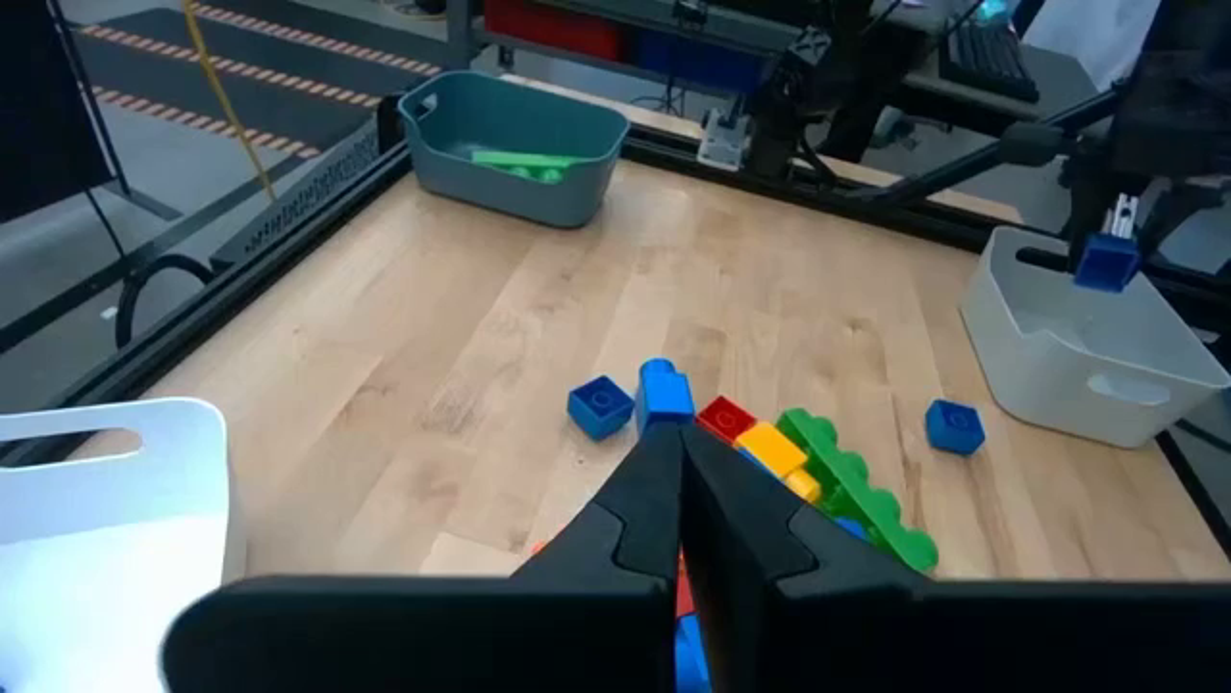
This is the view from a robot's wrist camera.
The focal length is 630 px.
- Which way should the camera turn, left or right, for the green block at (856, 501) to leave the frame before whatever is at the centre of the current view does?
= left
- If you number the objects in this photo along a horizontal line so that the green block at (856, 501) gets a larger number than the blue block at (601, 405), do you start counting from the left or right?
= left
